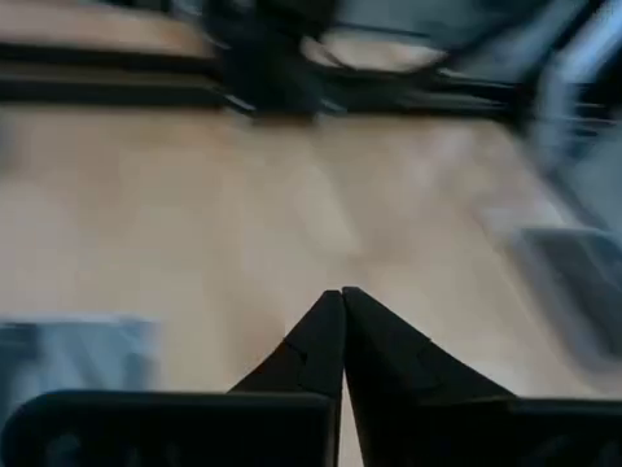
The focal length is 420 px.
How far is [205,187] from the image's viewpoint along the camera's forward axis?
0.363 meters

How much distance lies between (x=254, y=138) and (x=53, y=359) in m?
0.272

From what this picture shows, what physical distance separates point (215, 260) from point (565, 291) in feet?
1.176

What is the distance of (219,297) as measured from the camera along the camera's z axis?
304 millimetres

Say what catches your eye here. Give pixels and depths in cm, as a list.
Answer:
- grey case (13, 370): 22.7 cm

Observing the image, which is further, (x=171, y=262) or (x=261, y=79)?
(x=261, y=79)

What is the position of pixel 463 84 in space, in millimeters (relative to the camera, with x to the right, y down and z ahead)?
(217, -213, 614)

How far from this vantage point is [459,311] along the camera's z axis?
0.375 m

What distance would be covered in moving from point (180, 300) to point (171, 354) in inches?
1.59

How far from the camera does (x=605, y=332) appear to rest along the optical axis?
16.67 inches

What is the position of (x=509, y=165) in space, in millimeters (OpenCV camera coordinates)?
(261, -90, 566)

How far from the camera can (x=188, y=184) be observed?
1.179 feet

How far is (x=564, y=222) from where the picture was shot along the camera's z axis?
0.525 meters

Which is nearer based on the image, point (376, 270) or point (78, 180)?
point (78, 180)

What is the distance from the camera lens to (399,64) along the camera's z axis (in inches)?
24.64

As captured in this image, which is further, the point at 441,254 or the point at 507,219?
the point at 507,219

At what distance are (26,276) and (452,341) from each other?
0.323 meters

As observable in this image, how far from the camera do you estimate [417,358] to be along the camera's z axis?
6.9 cm
